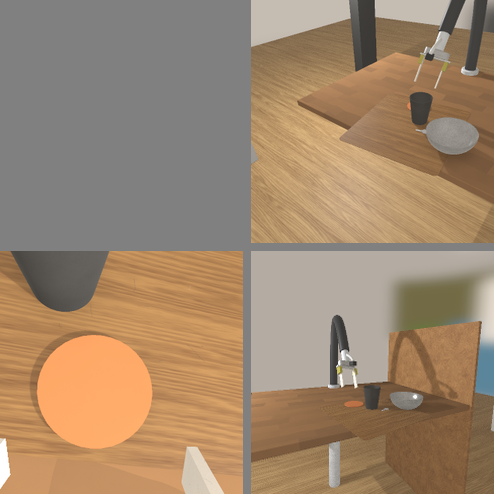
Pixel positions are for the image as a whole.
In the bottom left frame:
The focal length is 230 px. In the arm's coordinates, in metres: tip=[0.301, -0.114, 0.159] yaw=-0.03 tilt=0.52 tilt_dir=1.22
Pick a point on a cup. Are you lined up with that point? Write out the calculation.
Cup: at (60, 258)
Going straight down, the gripper lands at: (87, 447)
Gap right in the image ≈ -0.026 m
Gap up in the image ≈ 0.113 m
Image right, in the arm's axes = (cos(yaw), sin(yaw)) = (cos(-0.03), sin(-0.03)) = (1.000, -0.030)
Image up, in the arm's axes = (-sin(yaw), cos(yaw)) = (0.030, 1.000)
Move = gap right · image right + gap up · image up = -0.026 · (1.000, -0.030) + 0.113 · (0.030, 1.000) = (-0.023, 0.114) m
Target = tip + move = (0.301, -0.114) + (-0.023, 0.114) = (0.278, 0.000) m
Distance to move = √((-0.023)² + 0.114²) = 0.116 m
Lined up (within 0.02 m)? 0.116 ≥ 0.02, so no
